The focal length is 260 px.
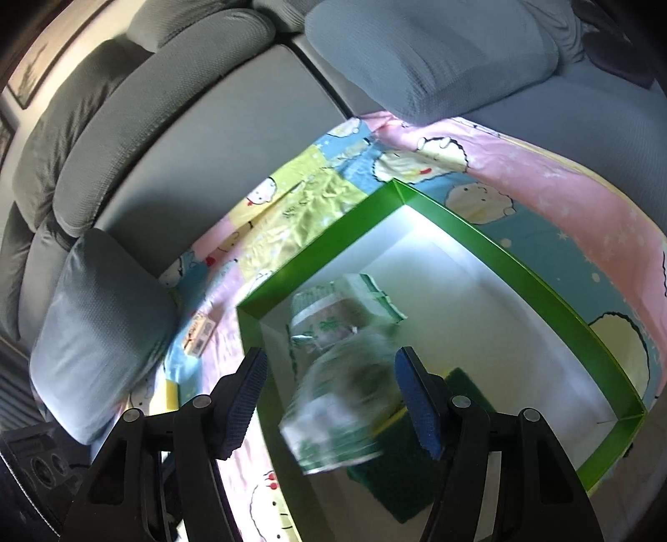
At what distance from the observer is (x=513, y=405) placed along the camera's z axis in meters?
0.136

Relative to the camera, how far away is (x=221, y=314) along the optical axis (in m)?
0.400

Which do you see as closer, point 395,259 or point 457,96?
point 395,259

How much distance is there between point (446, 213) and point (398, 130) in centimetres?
40.9

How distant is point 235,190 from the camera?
52.2 centimetres

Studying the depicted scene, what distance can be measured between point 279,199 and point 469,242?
0.448 meters

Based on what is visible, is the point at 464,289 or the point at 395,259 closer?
the point at 464,289

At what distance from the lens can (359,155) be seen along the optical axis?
0.456m

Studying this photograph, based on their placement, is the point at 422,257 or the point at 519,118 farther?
the point at 519,118

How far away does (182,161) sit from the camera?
0.458 m

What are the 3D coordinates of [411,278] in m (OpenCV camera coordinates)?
(0.077, -0.007, 0.241)

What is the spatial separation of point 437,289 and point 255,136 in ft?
1.621

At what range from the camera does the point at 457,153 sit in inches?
12.98

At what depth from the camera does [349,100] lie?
1.585ft

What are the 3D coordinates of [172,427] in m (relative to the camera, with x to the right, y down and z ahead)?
(-0.052, 0.046, 0.062)

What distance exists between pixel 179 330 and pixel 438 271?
49.8cm

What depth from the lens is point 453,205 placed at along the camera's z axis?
0.268 metres

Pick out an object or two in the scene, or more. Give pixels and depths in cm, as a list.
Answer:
- green box (521, 267): 12.0 cm
- green-backed sponge (392, 480): 10.9 cm
